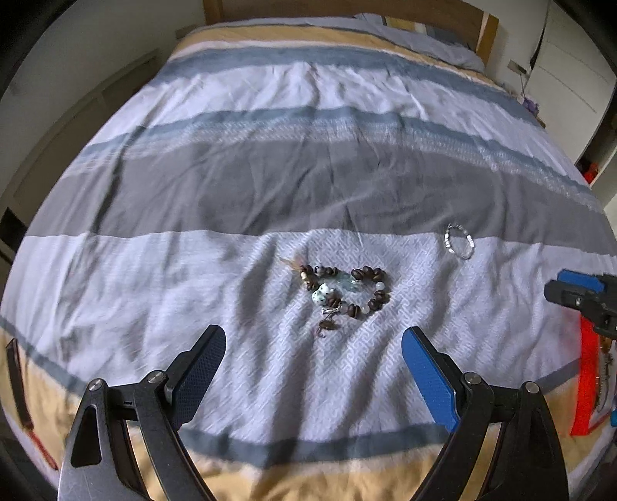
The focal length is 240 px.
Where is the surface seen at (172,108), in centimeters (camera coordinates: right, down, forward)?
(-31.0, -33.8, 37.1)

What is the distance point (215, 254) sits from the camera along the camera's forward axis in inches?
8.16

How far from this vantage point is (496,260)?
0.704ft

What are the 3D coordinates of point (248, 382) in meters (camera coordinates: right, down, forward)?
(-0.048, 0.090, 0.157)

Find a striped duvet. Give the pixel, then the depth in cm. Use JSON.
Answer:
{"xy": [269, 185], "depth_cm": 25.1}

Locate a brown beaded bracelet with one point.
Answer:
(343, 289)

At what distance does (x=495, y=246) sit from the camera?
223 mm

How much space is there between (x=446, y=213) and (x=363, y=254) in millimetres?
122

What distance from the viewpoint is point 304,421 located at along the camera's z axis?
5.82 inches

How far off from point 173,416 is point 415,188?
0.294 m

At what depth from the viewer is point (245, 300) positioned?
18.9 cm

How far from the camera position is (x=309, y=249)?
21.3cm

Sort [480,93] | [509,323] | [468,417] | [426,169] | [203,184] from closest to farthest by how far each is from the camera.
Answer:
[468,417] → [509,323] → [203,184] → [426,169] → [480,93]

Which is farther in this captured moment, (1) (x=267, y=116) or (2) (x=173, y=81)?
(2) (x=173, y=81)

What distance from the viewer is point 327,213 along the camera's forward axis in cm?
23.3

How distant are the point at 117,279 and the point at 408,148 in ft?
1.334

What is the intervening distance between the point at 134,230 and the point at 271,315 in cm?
19.9

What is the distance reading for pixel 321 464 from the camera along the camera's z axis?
132 millimetres

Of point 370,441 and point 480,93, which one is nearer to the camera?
point 370,441
